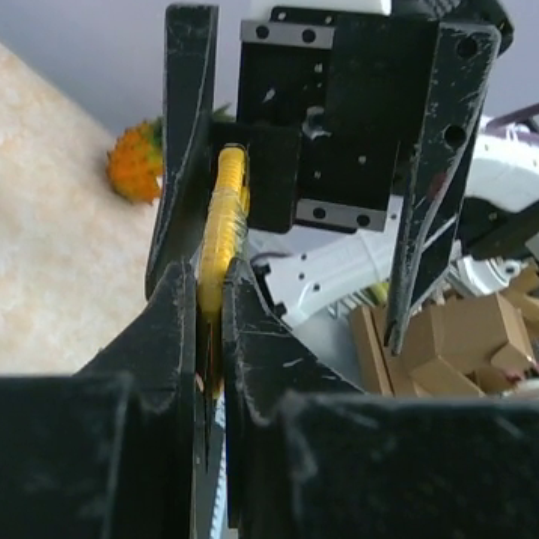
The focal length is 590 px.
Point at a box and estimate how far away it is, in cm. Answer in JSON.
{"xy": [458, 338], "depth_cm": 86.6}
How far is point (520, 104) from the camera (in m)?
0.798
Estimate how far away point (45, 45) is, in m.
0.846
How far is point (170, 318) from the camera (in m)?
0.103
